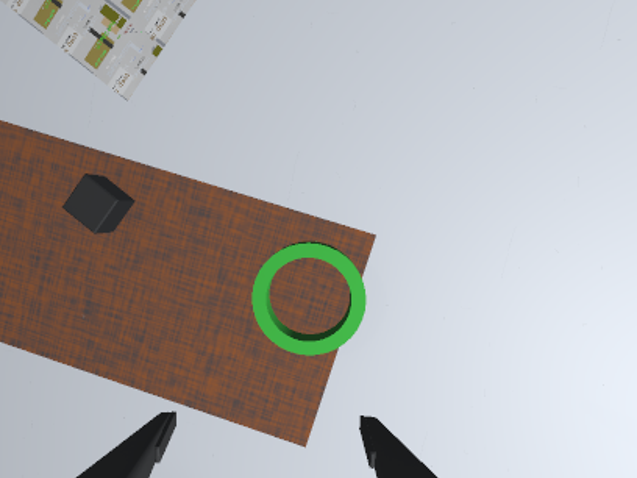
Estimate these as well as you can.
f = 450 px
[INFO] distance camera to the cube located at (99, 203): 15in.
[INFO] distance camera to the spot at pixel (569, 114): 16in.
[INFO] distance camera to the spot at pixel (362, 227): 16in.
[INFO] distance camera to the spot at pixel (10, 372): 17in.
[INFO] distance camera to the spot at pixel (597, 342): 17in.
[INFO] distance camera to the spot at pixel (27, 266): 17in.
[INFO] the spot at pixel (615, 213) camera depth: 16in.
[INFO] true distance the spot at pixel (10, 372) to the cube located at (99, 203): 9in.
